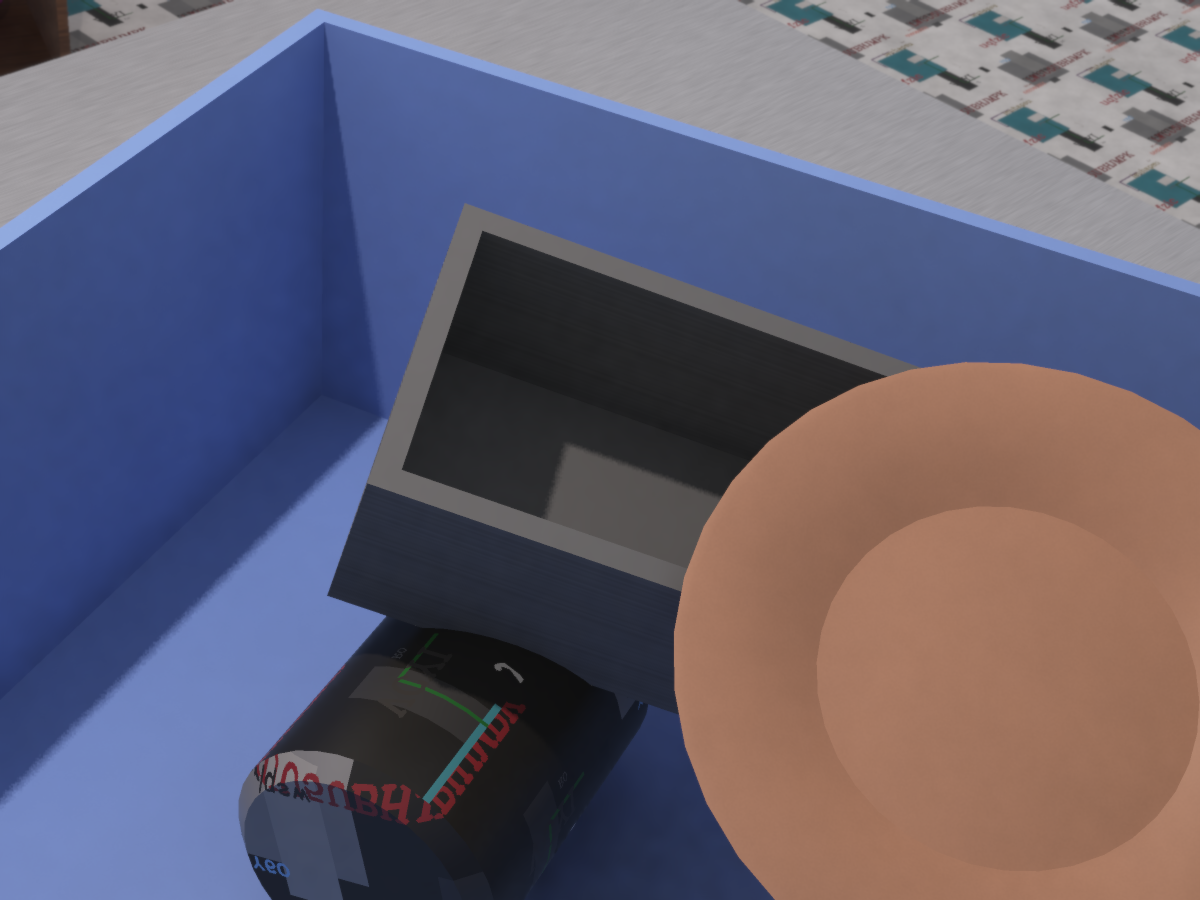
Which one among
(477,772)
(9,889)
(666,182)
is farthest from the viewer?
(666,182)

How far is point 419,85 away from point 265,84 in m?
0.056

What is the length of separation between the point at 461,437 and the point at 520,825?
131 millimetres

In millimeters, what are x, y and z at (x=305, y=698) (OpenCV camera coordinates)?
(-101, 85, 714)

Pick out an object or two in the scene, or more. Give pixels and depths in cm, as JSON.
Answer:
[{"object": "bin", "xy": [576, 443], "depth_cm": 67.1}]

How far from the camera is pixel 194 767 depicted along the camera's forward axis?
0.685m

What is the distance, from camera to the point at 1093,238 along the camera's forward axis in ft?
3.307

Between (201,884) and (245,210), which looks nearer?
(201,884)

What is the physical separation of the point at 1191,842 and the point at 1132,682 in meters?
0.047

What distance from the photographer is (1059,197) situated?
40.81 inches

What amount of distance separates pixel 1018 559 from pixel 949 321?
13.5cm

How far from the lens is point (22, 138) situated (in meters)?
0.994

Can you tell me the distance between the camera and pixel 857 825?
1.801 feet

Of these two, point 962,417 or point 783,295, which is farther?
point 783,295

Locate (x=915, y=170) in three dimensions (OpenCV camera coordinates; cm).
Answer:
(15.8, -14.0, 104.5)

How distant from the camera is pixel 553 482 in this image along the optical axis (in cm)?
66.1

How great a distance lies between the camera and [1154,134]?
8.632ft

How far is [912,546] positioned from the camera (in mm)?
587
